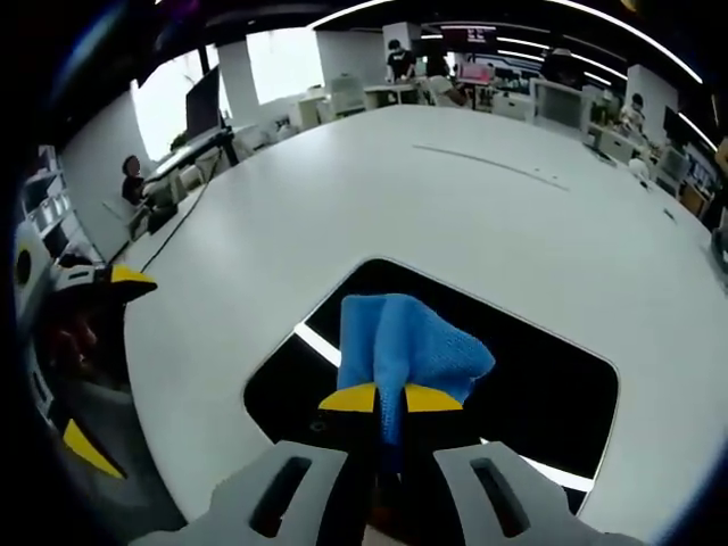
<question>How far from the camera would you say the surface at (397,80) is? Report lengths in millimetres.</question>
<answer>3355 mm or so.</answer>
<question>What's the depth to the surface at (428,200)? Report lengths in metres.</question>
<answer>0.267 m, roughly.</answer>
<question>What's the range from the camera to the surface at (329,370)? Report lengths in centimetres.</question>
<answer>14.0 cm from the camera.</answer>
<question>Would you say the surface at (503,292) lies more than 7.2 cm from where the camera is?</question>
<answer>Yes</answer>
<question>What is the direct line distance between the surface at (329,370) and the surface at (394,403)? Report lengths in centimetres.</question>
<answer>Just about 5.9 cm.</answer>
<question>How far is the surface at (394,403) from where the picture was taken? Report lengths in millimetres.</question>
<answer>About 94 mm.</answer>
